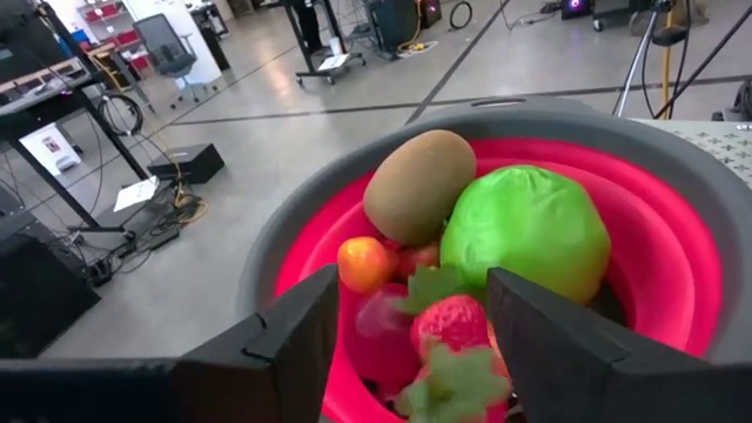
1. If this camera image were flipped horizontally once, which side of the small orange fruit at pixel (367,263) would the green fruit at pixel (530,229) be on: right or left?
left
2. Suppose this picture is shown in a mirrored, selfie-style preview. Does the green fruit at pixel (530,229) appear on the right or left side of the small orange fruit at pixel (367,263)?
left
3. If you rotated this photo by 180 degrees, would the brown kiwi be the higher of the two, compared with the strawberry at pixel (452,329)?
no
